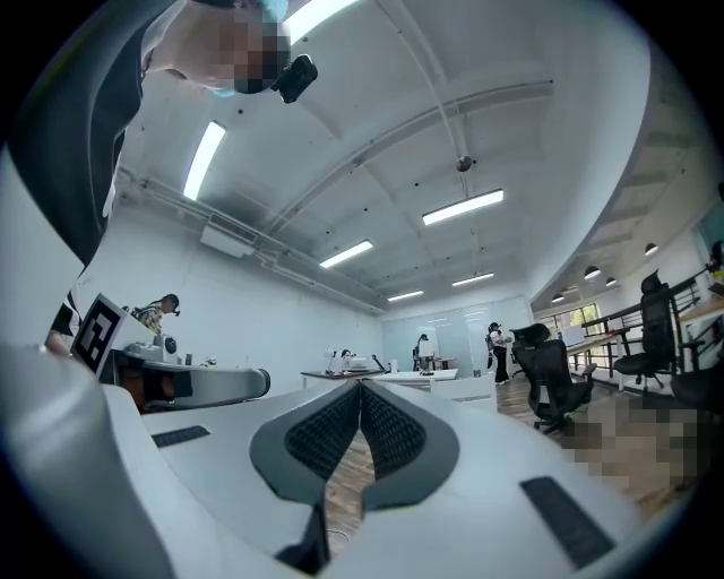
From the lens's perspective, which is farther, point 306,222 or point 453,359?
point 453,359

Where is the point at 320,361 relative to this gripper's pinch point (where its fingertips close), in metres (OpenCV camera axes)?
(-1.082, 1.794, 4.191)

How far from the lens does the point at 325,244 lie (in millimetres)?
4206

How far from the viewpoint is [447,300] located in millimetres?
5793

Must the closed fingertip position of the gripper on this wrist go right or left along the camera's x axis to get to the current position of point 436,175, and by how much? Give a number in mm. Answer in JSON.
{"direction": "right", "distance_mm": 1283}

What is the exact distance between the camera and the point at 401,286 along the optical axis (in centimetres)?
658.7

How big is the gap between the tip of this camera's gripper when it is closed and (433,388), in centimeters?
95.9

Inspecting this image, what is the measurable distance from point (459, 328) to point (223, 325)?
21.588ft

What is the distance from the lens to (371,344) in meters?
6.253

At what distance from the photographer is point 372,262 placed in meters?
5.220

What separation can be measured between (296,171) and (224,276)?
2.433 metres

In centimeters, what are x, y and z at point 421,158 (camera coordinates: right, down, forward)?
(93.4, -208.6, 218.4)

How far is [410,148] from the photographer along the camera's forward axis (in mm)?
2041

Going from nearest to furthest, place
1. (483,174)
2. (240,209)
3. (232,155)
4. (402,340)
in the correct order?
1. (232,155)
2. (483,174)
3. (240,209)
4. (402,340)

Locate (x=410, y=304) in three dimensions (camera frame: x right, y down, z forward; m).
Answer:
(1.875, 0.490, 6.437)

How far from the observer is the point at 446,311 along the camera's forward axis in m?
5.714

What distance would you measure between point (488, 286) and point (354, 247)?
5.043 m

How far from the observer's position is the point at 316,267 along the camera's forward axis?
4.710 metres

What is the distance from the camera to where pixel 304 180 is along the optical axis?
2285mm

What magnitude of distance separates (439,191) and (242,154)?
331.6 centimetres

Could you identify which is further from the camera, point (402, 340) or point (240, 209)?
point (402, 340)

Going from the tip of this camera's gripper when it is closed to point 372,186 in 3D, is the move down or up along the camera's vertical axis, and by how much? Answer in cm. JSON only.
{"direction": "up", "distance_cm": 190.6}

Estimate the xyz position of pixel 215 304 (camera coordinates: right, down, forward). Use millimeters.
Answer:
(-2749, 237, 2628)

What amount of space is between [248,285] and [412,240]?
4037mm

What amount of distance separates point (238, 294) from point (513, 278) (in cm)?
782.1

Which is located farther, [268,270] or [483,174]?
[268,270]

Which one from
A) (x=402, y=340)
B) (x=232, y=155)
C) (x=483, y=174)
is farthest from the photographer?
(x=402, y=340)
